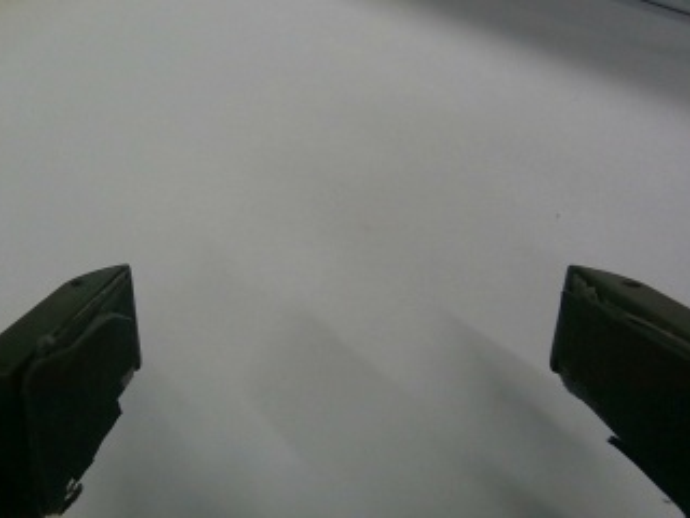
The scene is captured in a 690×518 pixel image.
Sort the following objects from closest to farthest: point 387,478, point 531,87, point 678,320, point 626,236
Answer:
point 678,320 < point 387,478 < point 626,236 < point 531,87

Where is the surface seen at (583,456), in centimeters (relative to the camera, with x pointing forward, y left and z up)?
(11.5, -5.6, -4.7)

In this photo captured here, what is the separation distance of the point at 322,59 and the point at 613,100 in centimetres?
10.3

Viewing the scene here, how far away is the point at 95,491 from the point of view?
11.6cm

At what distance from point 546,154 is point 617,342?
0.300ft

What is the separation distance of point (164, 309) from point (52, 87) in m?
0.120

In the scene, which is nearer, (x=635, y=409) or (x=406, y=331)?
(x=635, y=409)

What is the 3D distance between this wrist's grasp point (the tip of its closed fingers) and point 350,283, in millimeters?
26

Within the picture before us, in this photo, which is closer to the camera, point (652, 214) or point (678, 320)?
point (678, 320)

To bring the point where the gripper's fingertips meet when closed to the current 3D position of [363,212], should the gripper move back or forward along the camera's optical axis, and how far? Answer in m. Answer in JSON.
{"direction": "forward", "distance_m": 0.036}

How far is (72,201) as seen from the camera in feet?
0.519

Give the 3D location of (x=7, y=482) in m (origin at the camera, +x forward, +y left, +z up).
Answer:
(0.056, 0.044, -0.029)

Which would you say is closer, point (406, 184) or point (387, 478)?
point (387, 478)

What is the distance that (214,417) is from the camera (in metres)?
0.123

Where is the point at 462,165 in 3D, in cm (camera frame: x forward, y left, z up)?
(15.5, -3.7, 3.0)

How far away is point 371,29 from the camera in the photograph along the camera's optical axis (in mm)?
188

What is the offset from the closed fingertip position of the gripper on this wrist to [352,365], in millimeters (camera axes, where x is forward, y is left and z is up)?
(15, -3, -22)

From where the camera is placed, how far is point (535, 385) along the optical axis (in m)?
0.123

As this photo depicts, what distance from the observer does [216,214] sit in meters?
0.152

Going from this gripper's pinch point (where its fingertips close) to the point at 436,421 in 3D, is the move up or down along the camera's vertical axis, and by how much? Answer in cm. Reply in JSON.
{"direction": "down", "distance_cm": 3.5}

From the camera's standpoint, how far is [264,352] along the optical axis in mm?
130

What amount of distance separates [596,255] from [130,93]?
6.89 inches

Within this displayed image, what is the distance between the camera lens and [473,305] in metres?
0.134

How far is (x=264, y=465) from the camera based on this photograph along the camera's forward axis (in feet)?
0.385

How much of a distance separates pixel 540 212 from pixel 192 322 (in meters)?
0.109

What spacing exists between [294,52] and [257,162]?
5.5 cm

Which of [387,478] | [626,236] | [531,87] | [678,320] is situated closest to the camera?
[678,320]
